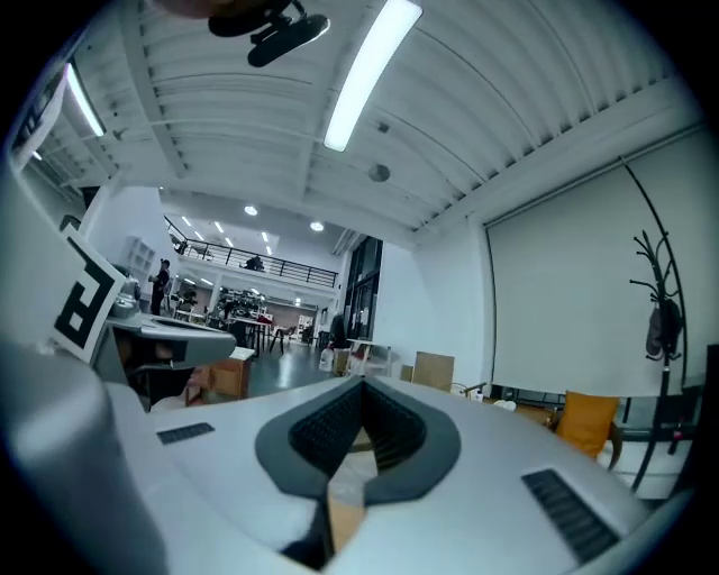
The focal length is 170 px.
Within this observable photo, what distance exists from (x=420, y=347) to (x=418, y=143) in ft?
7.848

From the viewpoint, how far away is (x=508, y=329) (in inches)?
52.93

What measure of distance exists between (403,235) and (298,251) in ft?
13.625

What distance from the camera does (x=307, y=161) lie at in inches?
56.41

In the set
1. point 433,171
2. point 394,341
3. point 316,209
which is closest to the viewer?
point 433,171

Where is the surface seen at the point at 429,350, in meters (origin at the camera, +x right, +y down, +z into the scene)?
(0.869, 0.784, 2.024)

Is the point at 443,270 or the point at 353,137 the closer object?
the point at 353,137

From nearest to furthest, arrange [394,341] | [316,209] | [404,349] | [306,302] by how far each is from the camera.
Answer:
[316,209] → [404,349] → [394,341] → [306,302]

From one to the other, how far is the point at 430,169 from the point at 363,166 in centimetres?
74.5

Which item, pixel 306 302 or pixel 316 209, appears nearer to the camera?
pixel 316 209

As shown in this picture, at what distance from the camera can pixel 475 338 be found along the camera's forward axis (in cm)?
147.9

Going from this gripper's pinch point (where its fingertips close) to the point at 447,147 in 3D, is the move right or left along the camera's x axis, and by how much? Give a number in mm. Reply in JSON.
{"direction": "right", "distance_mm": 842}

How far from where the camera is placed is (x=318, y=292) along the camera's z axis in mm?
5606

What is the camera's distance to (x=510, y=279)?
55.96 inches

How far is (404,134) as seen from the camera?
1.215m

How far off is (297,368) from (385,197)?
3.315 m

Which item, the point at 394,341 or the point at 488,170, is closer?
the point at 488,170

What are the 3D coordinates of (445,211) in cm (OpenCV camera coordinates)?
(116.3, -109.5, 210.0)

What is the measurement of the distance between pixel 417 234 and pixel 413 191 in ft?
2.789

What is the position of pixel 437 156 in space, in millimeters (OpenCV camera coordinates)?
(769, -1361, 1377)

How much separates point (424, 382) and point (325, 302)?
4.574 m

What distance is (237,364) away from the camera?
4.164 ft

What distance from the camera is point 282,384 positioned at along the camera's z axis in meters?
2.076

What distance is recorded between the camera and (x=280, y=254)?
5362mm

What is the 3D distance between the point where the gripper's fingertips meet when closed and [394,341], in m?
2.827

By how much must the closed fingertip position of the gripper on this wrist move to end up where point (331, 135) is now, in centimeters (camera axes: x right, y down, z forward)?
(-22.4, -124.3, 91.6)

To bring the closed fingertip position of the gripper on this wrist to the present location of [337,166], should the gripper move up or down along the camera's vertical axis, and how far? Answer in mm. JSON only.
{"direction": "up", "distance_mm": 1462}
